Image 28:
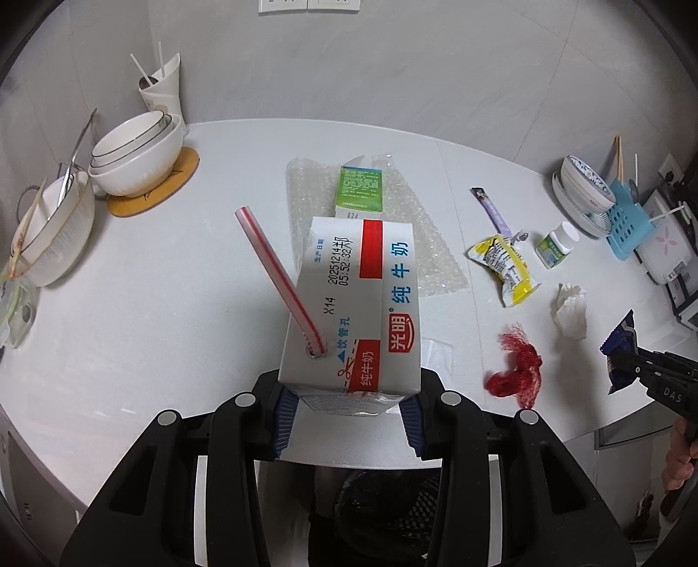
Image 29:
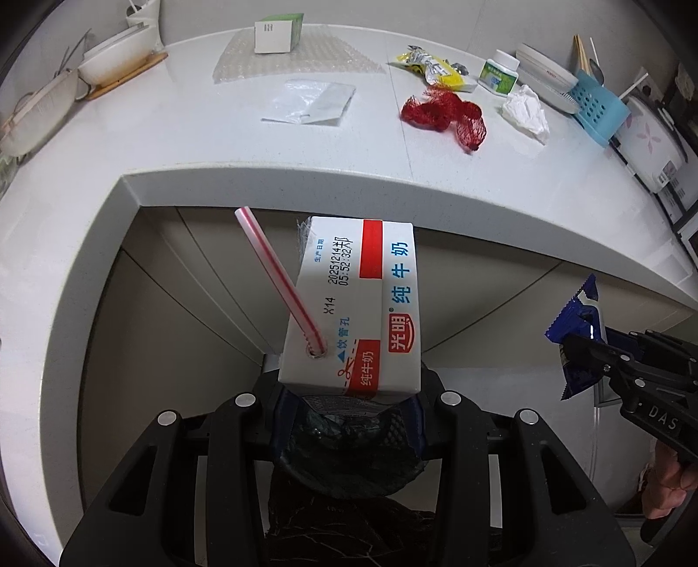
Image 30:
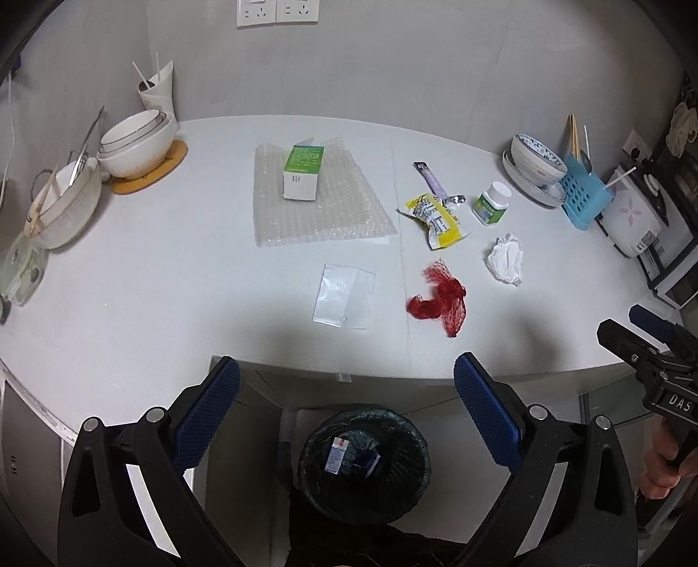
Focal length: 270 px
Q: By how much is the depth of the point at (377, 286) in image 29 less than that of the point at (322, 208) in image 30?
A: 0.283m
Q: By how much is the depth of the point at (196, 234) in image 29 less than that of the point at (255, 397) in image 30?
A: 0.299m
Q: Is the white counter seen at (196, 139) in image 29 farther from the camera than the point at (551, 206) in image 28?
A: No
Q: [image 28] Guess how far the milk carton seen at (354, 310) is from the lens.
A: 0.082m
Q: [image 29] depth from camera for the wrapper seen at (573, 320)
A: 0.128m
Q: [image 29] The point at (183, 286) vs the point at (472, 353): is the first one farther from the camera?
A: No
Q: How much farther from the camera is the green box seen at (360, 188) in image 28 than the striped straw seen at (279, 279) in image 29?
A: 0.201m
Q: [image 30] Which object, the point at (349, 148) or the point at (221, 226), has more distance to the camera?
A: The point at (349, 148)
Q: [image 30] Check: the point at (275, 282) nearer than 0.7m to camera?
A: Yes
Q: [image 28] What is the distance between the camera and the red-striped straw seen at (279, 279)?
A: 0.071m
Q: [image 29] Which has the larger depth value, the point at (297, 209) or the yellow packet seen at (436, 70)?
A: The yellow packet seen at (436, 70)
